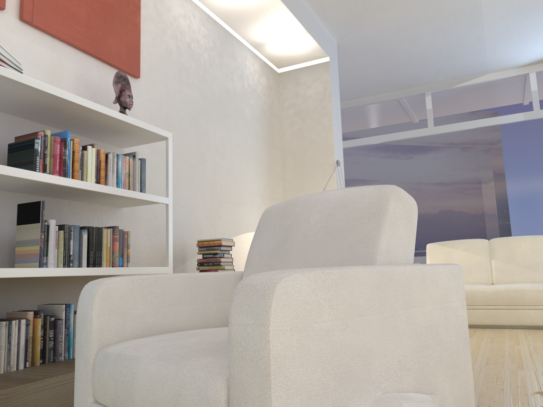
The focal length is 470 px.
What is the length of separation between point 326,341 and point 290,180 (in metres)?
5.03

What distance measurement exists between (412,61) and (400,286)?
21.1ft

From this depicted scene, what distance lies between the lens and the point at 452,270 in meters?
1.40

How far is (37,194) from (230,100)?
8.67 ft

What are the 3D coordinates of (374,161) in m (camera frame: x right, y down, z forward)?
(2.83, -1.15, 12.95)

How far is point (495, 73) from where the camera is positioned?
743 centimetres

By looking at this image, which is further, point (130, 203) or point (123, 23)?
point (123, 23)

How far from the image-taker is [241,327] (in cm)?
92

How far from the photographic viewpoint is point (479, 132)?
7468mm

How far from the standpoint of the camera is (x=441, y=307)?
1317mm

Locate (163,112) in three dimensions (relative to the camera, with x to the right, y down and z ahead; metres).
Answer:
(-0.91, -0.77, 3.96)

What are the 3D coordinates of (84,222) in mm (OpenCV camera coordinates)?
(-1231, 124, 3098)

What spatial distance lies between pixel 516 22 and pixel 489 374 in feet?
16.7

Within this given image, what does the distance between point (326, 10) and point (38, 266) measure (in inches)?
176

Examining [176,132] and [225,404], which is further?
[176,132]

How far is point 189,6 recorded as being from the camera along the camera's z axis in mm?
4455

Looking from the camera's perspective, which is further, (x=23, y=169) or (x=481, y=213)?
(x=481, y=213)

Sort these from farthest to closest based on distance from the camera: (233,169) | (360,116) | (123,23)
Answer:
(360,116) → (233,169) → (123,23)

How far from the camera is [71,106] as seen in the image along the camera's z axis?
8.53ft

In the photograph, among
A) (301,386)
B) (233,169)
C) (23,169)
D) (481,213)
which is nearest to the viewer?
(301,386)

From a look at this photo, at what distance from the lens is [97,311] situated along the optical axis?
1432mm

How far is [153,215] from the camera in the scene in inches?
146

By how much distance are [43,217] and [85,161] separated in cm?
42
